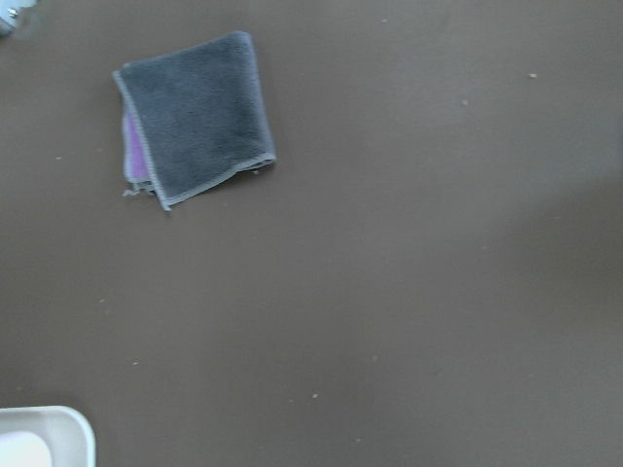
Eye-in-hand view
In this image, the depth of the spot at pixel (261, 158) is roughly 14 inches.
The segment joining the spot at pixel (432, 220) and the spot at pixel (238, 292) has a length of 7 inches.
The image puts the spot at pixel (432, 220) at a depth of 14 inches.
